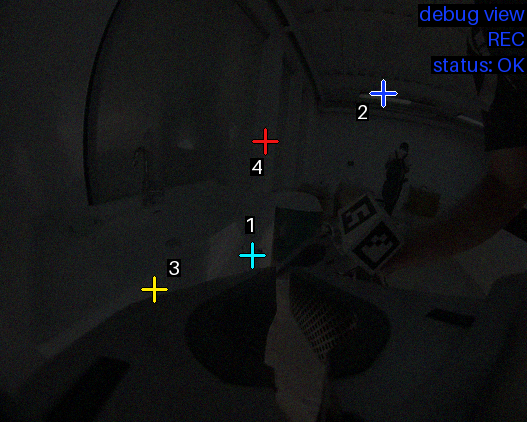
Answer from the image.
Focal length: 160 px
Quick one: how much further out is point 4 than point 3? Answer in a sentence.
It's 132.5 cm farther away.

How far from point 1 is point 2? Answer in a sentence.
That's roughly 381.8 cm.

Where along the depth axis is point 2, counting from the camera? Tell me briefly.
212.4 cm.

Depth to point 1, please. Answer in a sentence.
Point 1 sits about 73.0 cm away.

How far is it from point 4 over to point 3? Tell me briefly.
Roughly 162.9 cm in a straight line.

